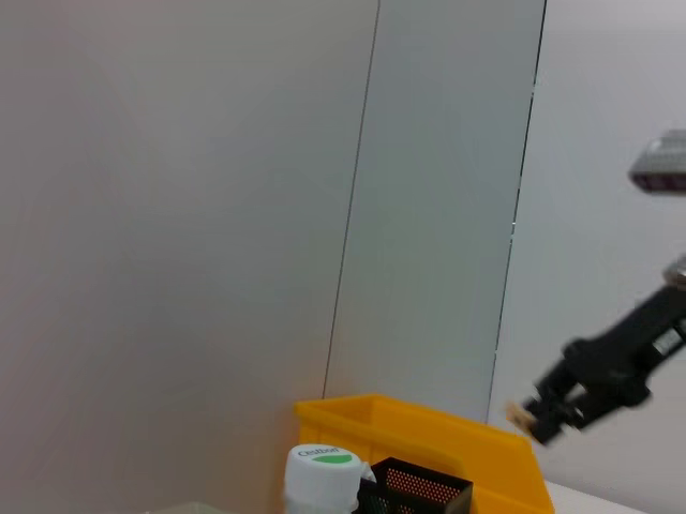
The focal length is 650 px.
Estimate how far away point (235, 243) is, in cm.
57.9
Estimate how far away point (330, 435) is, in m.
0.619
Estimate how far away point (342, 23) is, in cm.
65.6
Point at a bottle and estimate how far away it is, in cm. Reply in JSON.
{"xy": [323, 473], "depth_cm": 26.3}
